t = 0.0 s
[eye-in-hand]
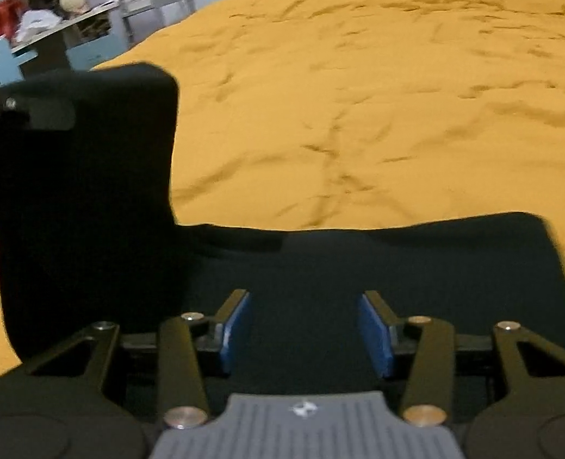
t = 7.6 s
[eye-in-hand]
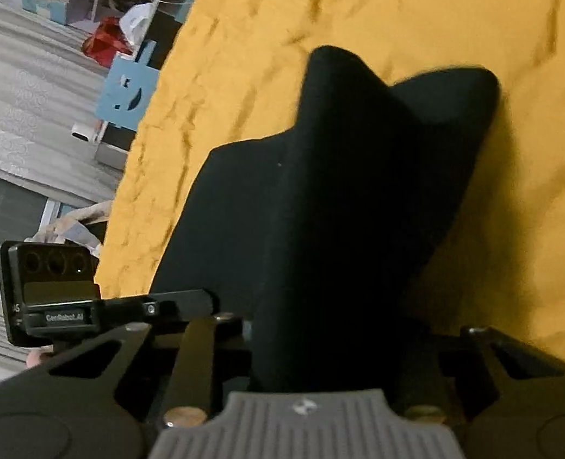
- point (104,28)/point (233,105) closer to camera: point (233,105)
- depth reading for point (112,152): 2.502 meters
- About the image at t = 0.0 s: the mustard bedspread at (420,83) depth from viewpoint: 0.508 meters
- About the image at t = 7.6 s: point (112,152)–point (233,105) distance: 2.342 meters
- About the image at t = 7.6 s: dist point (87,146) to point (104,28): 0.888 meters
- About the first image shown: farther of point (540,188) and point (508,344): point (540,188)
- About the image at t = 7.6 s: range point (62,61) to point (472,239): 3.270 meters
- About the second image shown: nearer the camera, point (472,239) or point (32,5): point (472,239)
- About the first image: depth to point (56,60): 1.983 meters
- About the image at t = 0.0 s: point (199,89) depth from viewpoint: 0.684 meters
